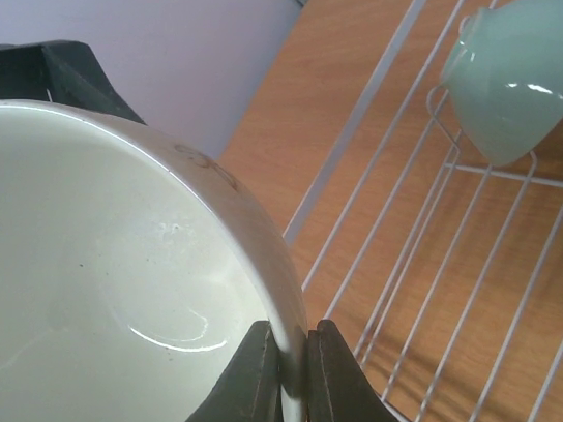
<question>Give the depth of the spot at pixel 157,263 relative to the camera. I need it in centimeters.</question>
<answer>14.1</answer>
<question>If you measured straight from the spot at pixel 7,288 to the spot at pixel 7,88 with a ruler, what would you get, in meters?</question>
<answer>0.096</answer>
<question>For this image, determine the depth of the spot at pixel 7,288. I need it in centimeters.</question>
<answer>13.7</answer>
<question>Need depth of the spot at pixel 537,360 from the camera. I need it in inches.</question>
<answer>9.5</answer>
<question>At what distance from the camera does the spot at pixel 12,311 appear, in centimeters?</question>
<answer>13.9</answer>
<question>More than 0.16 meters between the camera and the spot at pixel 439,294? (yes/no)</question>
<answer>Yes</answer>
